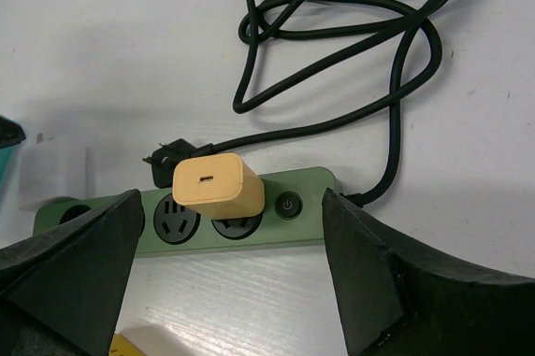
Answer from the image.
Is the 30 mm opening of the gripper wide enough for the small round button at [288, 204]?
yes
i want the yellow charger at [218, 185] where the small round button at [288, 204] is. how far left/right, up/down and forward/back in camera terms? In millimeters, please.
right: 42 mm, then down: 14 mm, then forward: 30 mm
